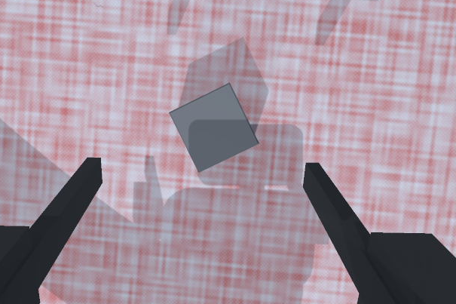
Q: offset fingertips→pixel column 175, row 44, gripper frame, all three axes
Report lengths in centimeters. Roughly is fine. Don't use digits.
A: left by two centimetres, up by four centimetres and forward by ten centimetres
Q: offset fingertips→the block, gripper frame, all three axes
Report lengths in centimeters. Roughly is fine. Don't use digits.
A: right by one centimetre, up by zero centimetres and forward by five centimetres
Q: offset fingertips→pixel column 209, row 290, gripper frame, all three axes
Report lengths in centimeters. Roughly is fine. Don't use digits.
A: right by zero centimetres, down by eleven centimetres and forward by six centimetres
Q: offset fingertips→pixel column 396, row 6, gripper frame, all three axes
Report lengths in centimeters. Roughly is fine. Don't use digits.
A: right by twelve centimetres, up by six centimetres and forward by ten centimetres
